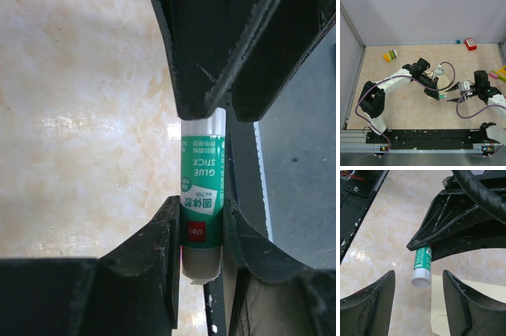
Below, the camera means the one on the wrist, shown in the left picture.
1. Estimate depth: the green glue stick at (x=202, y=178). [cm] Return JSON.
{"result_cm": 12.5}
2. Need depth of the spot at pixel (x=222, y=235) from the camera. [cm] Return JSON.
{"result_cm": 12.9}
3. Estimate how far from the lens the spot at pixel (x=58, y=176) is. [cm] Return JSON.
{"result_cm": 27.3}
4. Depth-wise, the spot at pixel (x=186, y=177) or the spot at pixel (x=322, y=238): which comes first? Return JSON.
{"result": "spot at pixel (x=186, y=177)"}
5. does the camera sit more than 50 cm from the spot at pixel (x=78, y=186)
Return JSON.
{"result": false}
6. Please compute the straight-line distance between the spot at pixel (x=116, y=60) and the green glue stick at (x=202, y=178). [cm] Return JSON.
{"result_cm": 24.1}
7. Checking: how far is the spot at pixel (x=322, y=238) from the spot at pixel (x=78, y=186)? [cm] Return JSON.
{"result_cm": 41.9}
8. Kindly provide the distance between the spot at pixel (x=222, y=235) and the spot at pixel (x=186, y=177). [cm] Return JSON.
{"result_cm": 3.0}
